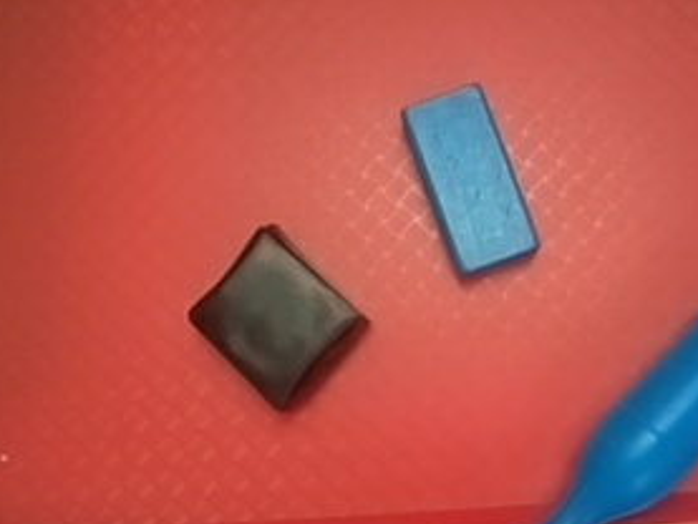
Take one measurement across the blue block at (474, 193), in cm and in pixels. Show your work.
Real span ≈ 6.8 cm
Opposite edges: (440, 99), (500, 262)
Span in pixels = √((500 - 440)² + (262 - 99)²) = 174 px
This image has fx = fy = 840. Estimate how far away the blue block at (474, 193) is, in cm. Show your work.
Depth = focal length · real span / span in pixels = 840 · 6.8 / 174 = 32.8 cm
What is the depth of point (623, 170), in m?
0.33
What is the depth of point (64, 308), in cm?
32.7
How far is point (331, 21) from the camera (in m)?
0.34
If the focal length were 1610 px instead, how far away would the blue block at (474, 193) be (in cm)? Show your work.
Depth = focal length · real span / span in pixels = 1610 · 6.8 / 174 = 62.9 cm
